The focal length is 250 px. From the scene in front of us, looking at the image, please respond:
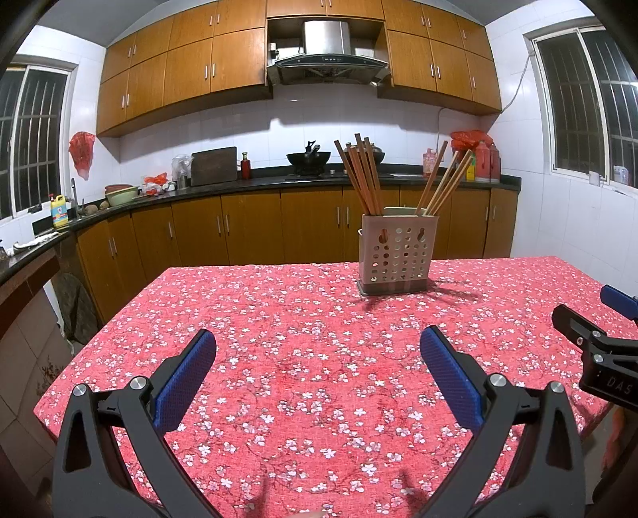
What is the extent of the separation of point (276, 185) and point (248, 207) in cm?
22.3

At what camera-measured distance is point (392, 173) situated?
6.540ft

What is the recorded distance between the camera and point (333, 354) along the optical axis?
29.5cm

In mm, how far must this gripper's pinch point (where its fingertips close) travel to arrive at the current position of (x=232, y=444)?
163

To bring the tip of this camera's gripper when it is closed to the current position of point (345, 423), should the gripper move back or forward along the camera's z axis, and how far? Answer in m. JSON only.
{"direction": "forward", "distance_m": 0.066}

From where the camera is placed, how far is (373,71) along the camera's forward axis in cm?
142.1

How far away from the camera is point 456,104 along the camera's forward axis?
161.3 centimetres

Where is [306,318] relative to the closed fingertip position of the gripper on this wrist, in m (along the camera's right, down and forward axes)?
(-0.019, 0.056, 0.241)

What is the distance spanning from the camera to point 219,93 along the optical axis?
4.543ft

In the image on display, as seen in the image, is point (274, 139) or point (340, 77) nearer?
point (340, 77)

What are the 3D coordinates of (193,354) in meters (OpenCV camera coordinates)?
(-0.052, 0.040, 0.089)

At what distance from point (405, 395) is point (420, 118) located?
229.5cm

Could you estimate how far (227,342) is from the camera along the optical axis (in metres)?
0.31

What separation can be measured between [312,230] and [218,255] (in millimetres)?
655

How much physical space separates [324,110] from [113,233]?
1.86 metres

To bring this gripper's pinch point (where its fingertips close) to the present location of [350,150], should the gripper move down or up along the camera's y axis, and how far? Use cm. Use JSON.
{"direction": "up", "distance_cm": 17.9}

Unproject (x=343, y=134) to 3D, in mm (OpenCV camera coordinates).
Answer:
(213, -1042, 1862)

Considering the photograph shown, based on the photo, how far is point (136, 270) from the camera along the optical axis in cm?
147.2

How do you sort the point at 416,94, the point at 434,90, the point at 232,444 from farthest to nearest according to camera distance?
the point at 416,94 → the point at 434,90 → the point at 232,444

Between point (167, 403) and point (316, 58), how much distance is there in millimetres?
1838

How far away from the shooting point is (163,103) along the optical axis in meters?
1.32

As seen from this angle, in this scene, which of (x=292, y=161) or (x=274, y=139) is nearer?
(x=292, y=161)

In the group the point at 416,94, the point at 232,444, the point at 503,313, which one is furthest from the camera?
the point at 416,94

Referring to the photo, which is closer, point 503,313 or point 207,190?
point 503,313

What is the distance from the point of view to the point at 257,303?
1.359 feet

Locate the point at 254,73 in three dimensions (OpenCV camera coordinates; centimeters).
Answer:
(-44.5, -129.2, 132.0)

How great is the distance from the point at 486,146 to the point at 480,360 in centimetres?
210.8
